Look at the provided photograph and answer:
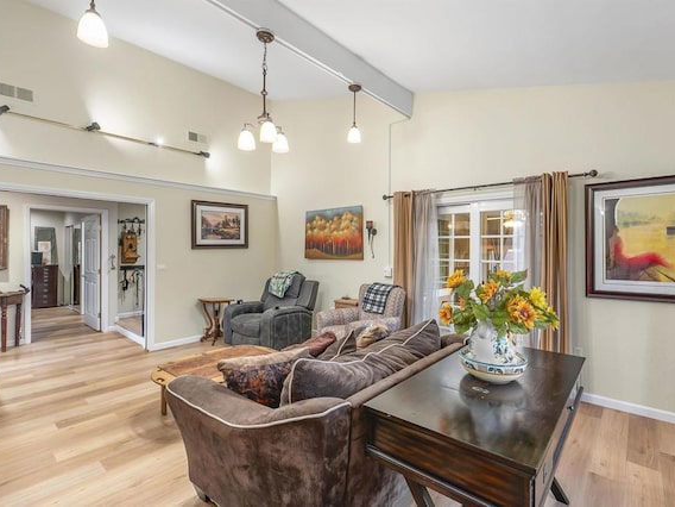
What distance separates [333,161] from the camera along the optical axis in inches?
217

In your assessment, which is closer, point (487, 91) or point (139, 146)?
point (487, 91)

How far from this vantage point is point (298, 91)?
5471 millimetres

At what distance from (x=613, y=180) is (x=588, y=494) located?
2.54 m

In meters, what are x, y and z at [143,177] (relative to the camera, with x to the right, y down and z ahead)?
(-2.60, -1.02, 4.97)

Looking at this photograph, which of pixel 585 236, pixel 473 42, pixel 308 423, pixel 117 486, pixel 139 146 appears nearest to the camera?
pixel 308 423

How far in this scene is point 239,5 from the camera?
260 cm

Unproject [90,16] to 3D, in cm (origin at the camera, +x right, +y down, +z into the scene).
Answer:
(-134, -130, 203)

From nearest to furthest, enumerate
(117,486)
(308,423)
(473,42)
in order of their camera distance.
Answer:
(308,423) < (117,486) < (473,42)

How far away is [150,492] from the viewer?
220 centimetres

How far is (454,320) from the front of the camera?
169cm

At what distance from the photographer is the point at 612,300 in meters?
3.18

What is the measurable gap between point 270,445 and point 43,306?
930 centimetres

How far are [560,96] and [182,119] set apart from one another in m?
4.87

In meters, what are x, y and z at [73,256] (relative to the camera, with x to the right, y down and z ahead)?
(-5.99, 0.07, 8.49)

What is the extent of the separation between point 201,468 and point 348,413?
1.02 meters

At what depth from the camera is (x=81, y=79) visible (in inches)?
177

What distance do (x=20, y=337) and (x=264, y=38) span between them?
18.1 feet

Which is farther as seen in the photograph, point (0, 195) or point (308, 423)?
point (0, 195)

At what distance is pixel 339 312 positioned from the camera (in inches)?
181

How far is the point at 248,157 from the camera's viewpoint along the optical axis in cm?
615

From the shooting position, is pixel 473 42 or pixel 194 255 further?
pixel 194 255

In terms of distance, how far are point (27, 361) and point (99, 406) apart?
2.09m
